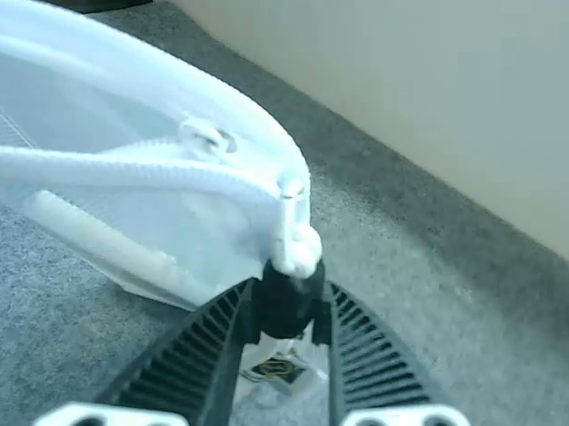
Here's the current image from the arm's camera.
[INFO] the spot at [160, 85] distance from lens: 109 millimetres.
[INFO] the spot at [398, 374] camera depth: 85 millimetres.
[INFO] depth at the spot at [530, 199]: 406 millimetres.
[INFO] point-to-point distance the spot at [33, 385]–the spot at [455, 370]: 269 millimetres.
